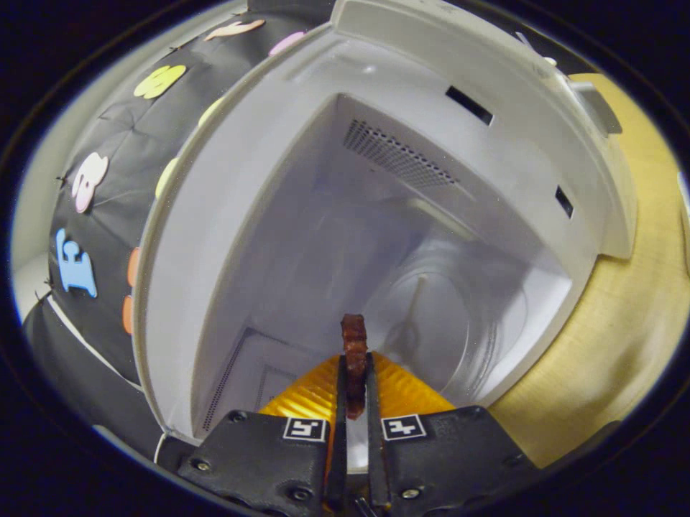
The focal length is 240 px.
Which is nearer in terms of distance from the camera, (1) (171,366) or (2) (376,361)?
(1) (171,366)

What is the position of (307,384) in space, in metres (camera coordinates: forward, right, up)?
(0.094, -0.018, -0.069)

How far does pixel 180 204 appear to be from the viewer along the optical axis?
58mm

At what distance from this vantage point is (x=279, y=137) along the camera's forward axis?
0.059 meters

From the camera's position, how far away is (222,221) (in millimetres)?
63

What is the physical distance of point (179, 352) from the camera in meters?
0.072

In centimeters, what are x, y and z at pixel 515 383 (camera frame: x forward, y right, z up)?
(12.0, 14.0, -11.5)

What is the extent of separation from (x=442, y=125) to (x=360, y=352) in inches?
5.17

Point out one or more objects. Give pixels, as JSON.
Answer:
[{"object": "round glass plate", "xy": [474, 316]}, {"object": "wooden table", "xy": [610, 345]}]

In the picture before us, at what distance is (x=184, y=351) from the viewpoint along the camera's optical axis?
7.2 cm

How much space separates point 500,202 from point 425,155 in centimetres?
4.6

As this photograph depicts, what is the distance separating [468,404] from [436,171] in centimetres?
18.4

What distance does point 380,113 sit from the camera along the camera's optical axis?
7.1 centimetres

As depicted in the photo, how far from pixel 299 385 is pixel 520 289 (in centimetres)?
17.3

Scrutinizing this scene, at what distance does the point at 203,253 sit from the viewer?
2.54 inches

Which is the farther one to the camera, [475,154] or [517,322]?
[517,322]

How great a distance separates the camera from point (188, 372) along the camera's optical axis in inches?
2.93

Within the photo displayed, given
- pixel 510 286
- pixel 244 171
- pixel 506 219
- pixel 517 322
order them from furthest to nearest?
pixel 510 286 → pixel 517 322 → pixel 506 219 → pixel 244 171
